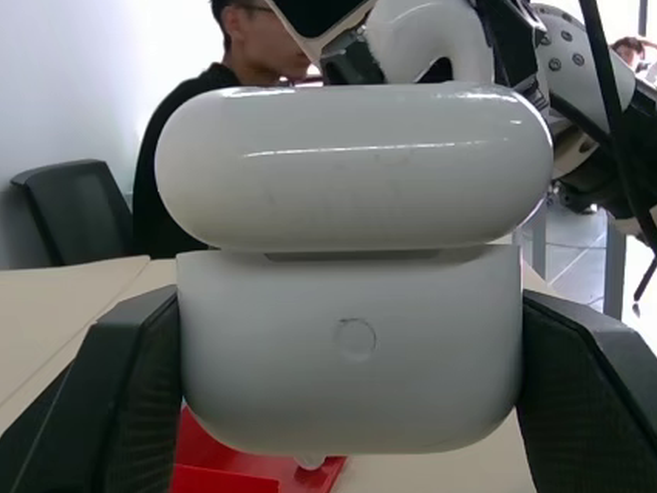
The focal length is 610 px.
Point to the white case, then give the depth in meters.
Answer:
(351, 360), 0.085 meters

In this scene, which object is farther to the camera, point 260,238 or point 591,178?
point 591,178

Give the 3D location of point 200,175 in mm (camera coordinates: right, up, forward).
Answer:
(-17, 9, 82)

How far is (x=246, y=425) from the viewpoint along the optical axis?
0.09 metres

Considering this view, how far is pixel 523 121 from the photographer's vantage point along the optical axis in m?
0.08

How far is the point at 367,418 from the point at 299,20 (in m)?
0.15

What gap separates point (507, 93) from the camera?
0.09 meters

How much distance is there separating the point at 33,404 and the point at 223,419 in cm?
3.0

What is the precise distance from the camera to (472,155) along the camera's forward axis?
80 mm

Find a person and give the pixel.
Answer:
(170,119)

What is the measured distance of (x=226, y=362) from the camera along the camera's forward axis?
8.6 cm

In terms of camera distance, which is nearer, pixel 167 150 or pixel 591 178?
pixel 167 150

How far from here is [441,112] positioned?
8.3 cm

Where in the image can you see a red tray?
(246, 489)

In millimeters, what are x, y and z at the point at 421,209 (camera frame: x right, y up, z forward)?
(12, 5, 81)

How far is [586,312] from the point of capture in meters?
0.09

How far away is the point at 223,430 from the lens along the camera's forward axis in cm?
9.1

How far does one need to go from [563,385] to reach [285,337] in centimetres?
3.8

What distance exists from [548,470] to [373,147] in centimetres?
5.0

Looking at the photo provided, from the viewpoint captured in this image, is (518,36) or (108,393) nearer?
(108,393)
